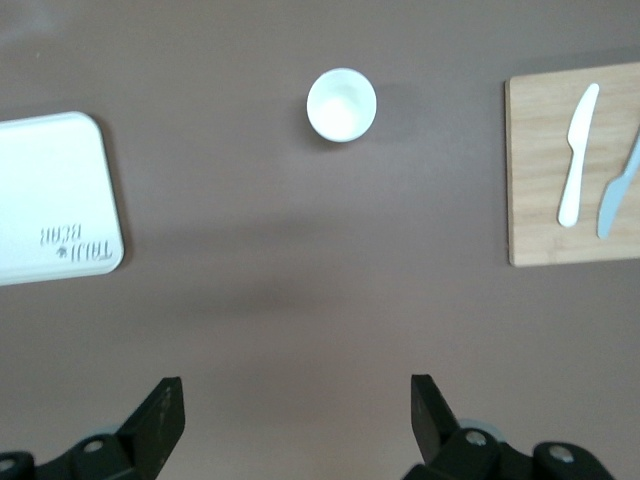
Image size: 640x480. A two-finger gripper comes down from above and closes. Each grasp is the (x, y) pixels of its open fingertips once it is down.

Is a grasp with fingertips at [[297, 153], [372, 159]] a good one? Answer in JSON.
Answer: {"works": false, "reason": "slips"}

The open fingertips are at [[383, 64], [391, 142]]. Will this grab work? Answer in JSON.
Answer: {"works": false, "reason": "slips"}

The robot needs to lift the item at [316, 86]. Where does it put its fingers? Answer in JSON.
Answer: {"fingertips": [[306, 117], [377, 113]]}

